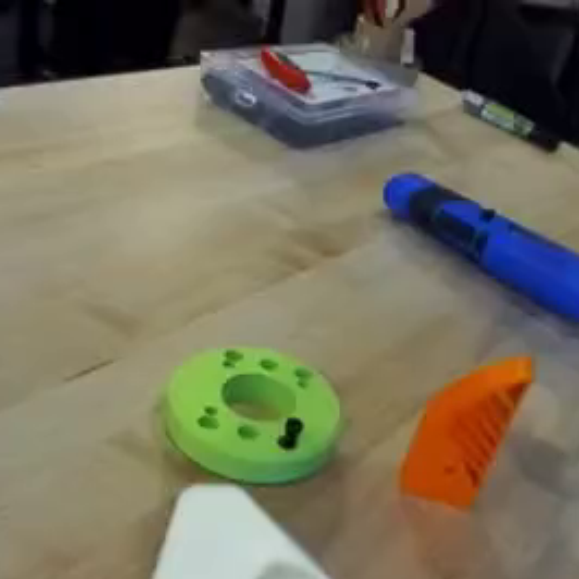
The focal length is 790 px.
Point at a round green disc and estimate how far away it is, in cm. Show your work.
Pixel: (244, 399)
Opposite edges: (168, 383), (333, 445)
Apparent size = sqrt((333 - 168)^2 + (445 - 383)^2) = 176 px
Physical size ≈ 8.7 cm
Depth = focal length * physical size / apparent size = 790 * 8.7 / 176 = 39.1 cm
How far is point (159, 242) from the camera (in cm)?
52.5
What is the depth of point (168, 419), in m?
0.383
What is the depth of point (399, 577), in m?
0.360
